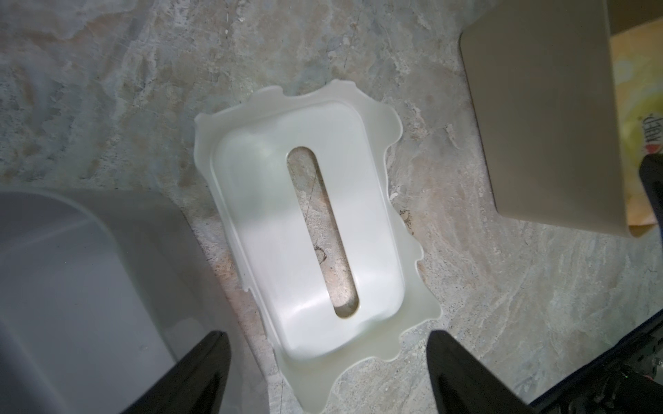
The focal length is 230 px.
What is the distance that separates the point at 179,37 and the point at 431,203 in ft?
0.735

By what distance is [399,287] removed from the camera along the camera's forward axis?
209mm

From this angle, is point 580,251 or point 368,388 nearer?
point 368,388

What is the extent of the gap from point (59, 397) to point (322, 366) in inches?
6.67

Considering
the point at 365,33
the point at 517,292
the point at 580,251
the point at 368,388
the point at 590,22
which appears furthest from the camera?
the point at 580,251

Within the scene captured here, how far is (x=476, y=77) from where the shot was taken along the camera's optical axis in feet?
0.671

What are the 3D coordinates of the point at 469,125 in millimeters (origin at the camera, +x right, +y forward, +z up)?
(135, 220, 76)

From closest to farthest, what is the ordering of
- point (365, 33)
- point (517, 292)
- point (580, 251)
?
point (365, 33), point (517, 292), point (580, 251)

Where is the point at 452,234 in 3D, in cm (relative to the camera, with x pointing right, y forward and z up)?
(12.2, 22.6, -2.1)

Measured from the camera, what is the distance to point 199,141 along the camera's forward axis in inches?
6.11

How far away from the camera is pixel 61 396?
14.6 centimetres

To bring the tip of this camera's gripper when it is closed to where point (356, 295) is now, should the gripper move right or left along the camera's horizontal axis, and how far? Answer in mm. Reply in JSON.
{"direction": "right", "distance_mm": 25}

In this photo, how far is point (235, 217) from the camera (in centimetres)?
16.6

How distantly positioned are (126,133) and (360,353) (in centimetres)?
21.9

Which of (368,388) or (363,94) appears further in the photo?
(368,388)

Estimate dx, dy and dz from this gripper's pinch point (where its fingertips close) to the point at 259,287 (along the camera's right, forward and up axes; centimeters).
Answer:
(-5.0, 7.9, -0.3)

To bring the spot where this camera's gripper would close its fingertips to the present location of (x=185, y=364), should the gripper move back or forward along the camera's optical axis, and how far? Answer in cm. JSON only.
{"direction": "back", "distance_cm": 2.1}

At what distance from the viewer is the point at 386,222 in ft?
0.657

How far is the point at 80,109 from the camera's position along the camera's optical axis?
13.7cm

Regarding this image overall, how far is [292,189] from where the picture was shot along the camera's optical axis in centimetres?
17.4

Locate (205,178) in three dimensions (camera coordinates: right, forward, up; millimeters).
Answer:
(-82, 158, 21)

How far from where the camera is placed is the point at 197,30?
0.493 ft

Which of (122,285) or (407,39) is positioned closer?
(122,285)

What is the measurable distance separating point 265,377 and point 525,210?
261 mm

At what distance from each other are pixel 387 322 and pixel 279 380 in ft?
0.327

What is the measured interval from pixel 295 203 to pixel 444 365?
127mm

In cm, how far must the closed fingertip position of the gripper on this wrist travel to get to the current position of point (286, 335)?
10.0
